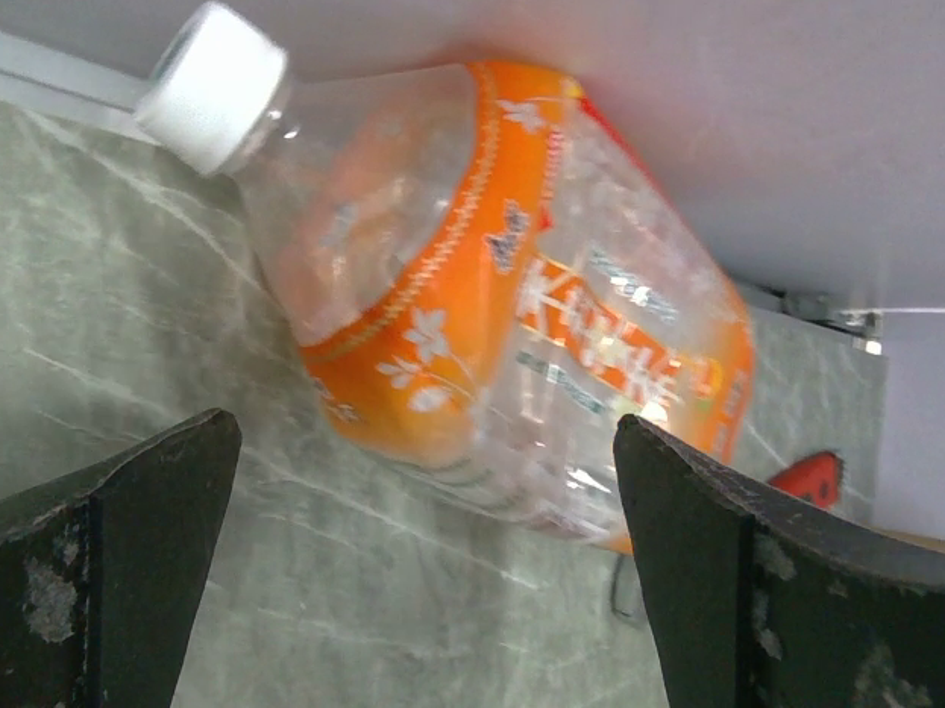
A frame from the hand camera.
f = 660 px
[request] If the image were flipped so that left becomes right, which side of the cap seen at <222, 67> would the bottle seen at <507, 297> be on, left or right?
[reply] left
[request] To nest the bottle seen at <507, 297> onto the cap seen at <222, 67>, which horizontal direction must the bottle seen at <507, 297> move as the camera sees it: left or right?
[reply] left
